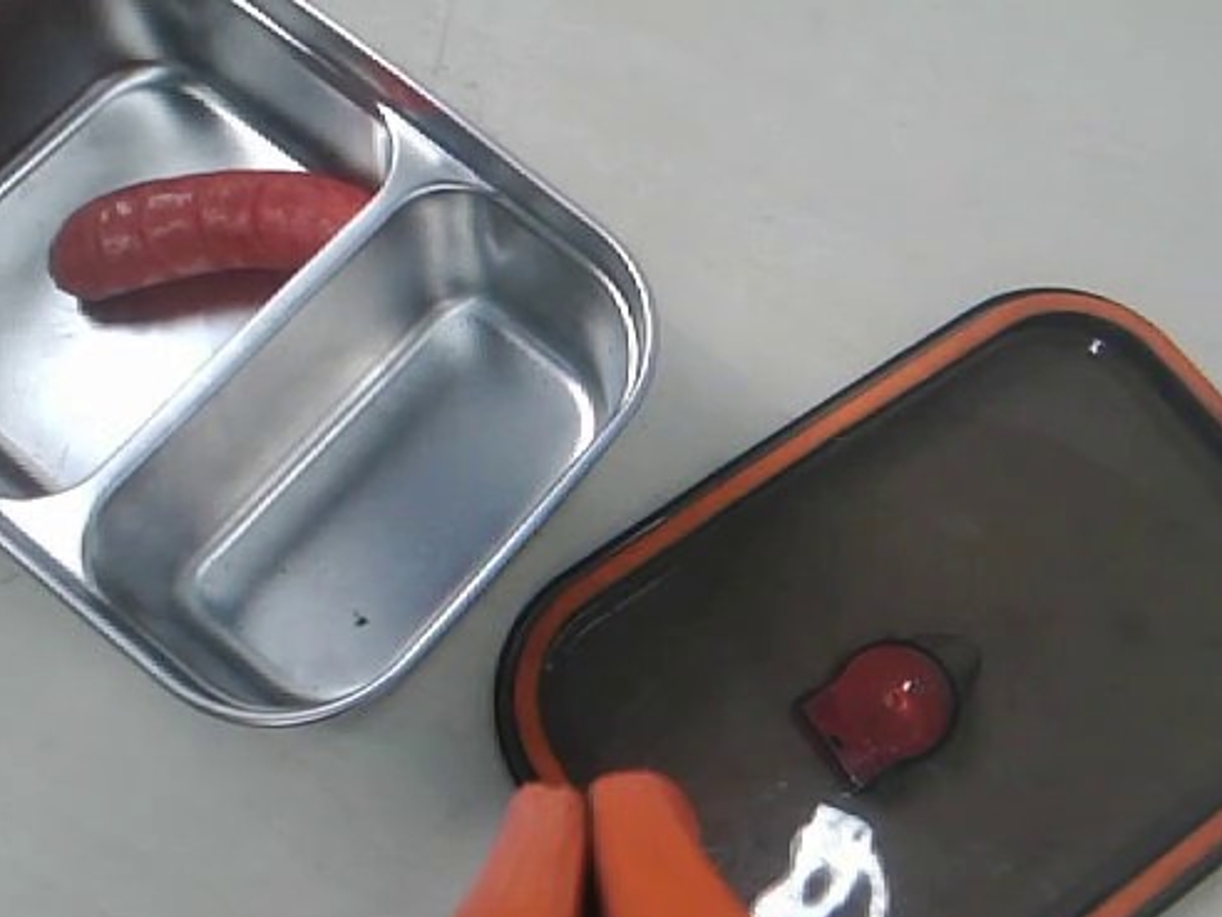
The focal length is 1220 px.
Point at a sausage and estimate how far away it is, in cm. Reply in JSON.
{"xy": [167, 229], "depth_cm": 35.4}
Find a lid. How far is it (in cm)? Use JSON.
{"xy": [989, 652], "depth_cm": 34.3}
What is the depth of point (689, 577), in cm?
34.9
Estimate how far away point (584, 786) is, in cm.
33.1
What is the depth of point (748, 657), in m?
0.34
